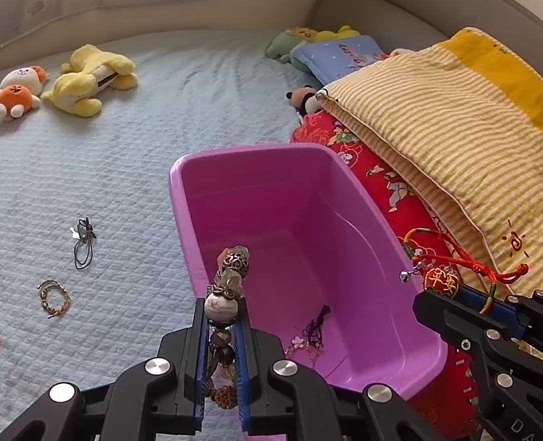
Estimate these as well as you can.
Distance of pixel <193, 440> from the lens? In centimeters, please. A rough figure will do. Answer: The camera is 32 centimeters from pixel <193, 440>.
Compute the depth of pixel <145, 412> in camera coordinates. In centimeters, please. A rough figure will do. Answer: Roughly 6 centimeters from the viewpoint.
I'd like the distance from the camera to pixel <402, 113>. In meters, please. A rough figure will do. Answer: I'd say 0.40 meters.
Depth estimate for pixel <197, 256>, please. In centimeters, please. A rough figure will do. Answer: 29 centimeters.
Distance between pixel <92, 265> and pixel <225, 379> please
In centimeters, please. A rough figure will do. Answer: 42 centimeters
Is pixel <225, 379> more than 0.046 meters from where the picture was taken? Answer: yes
